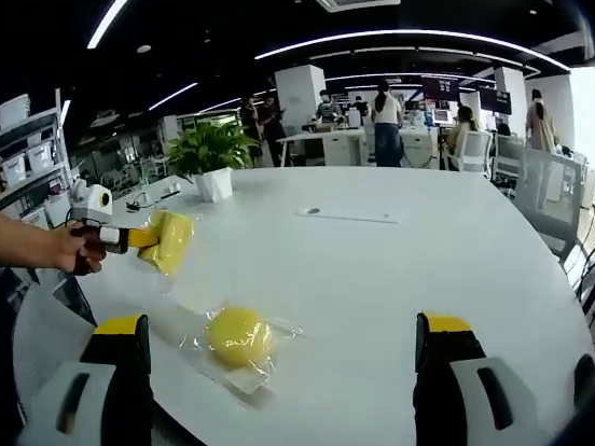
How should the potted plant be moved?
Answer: Grip it by the pot and keep it upright, without squeezing the leaves.
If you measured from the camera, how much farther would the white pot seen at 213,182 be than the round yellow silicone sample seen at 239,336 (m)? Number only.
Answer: 0.597
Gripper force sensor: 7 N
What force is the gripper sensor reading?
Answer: 7 N
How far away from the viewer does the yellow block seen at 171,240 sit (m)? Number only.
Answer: 0.276
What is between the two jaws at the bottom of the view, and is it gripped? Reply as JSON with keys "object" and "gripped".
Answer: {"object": "round yellow item in clear plastic", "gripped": false}
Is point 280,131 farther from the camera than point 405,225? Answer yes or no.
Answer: Yes
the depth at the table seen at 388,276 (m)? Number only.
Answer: 0.379
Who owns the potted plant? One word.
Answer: Unknown
